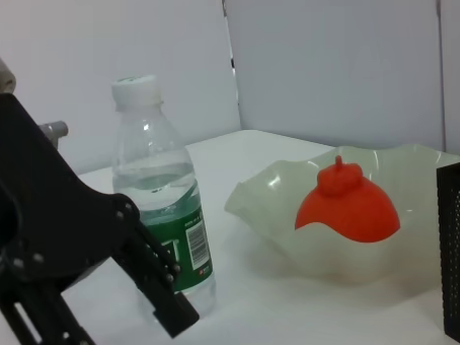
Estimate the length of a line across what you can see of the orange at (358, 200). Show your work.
Real size ≈ 7.0 cm
Endpoints: (311, 190), (396, 209)
Size in pixels = √((396 - 311)² + (209 - 190)²) = 87 px
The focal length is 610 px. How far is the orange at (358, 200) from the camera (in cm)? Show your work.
Depth = focal length · real size / size in pixels = 610 · 7.0 / 87 = 49.1 cm
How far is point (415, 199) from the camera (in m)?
0.565
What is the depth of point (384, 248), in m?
0.419
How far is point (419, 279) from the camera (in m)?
0.459
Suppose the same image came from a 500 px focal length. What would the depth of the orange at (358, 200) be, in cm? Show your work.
Depth = focal length · real size / size in pixels = 500 · 7.0 / 87 = 40.2 cm
